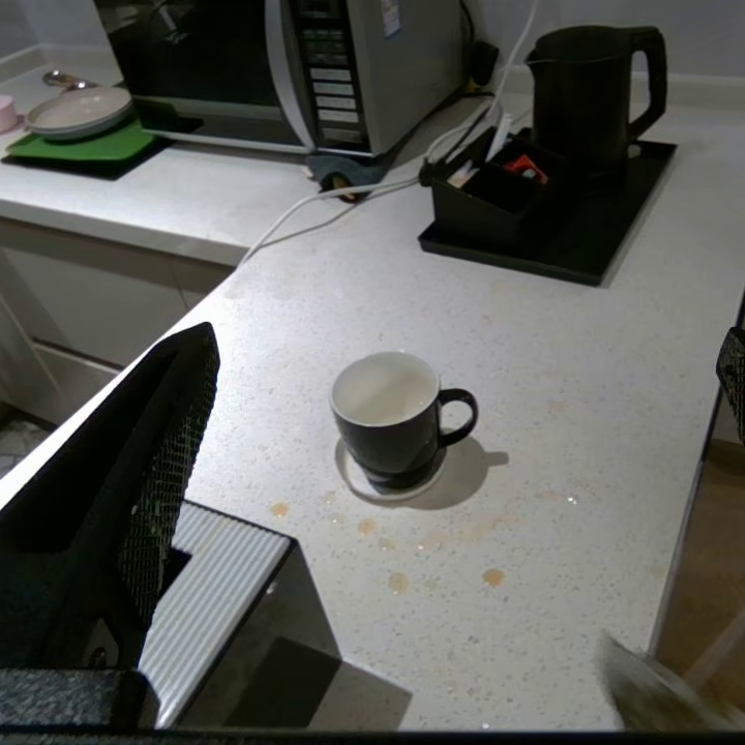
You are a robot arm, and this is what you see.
(1) Could a parallel gripper set to 20 cm close around the cup at (388, 396)? Return JSON.
Solution: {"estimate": true}
(2) What's nearer the camera in this picture, the cup at (388, 396) or the black kettle? Return JSON.
Solution: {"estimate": "cup"}
(3) Estimate the distance from the camera to the black tray at (572, 251). Report lengths in centimetres. Return JSON.
Solution: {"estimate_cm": 80.8}
(4) What's the straight distance from the black tray at (572, 251) over to the black kettle at (582, 55) in centimetres? Return JSON.
Solution: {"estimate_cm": 24.1}
